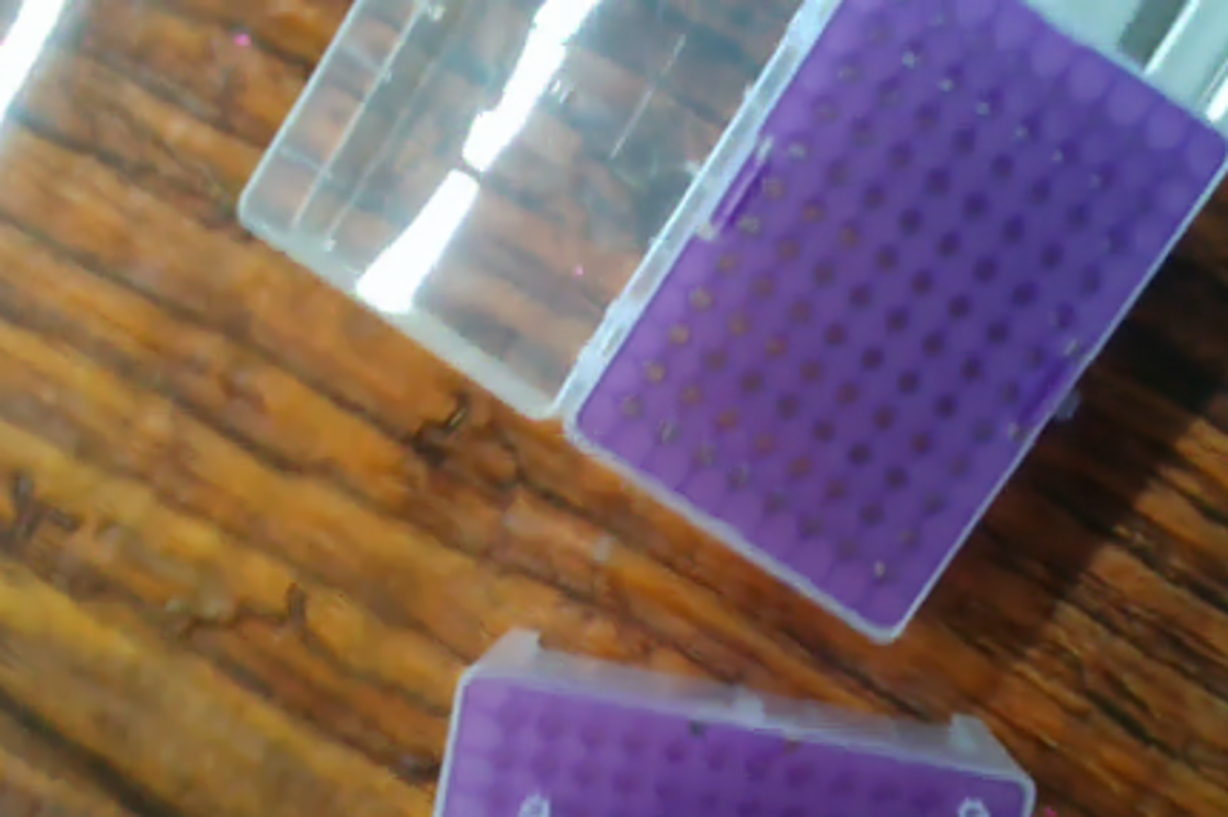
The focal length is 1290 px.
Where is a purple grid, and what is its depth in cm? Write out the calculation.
Position in the image: (869, 338)
Edge pixels: (739, 178), (1064, 396)
Apparent span = sqrt((1064 - 739)**2 + (396 - 178)**2) = 391 px
Real span ~ 7.8 cm
Distance from the camera = focal length * real span / apparent span = 1290 * 7.8 / 391 = 25.7 cm
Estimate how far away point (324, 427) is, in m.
0.31
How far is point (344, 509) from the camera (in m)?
0.32
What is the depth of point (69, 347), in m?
0.31
